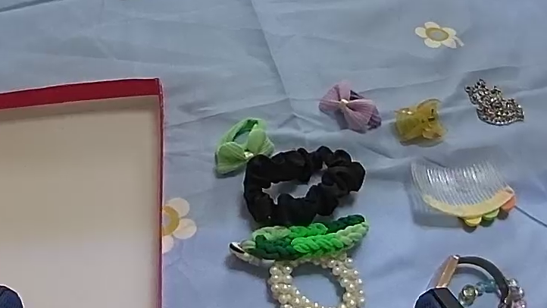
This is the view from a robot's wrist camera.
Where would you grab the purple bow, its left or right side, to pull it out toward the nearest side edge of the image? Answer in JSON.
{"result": "right"}

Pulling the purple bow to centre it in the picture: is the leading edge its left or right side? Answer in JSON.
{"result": "left"}

